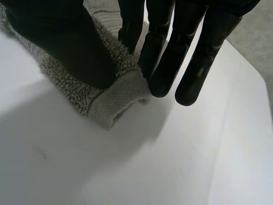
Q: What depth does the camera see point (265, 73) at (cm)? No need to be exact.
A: 57 cm
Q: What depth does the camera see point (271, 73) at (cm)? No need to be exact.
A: 56 cm
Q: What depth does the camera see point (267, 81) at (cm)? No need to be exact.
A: 57 cm
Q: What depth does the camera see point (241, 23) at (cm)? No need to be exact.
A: 54 cm
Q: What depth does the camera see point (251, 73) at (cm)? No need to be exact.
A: 51 cm
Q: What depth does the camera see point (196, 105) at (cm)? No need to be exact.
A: 21 cm
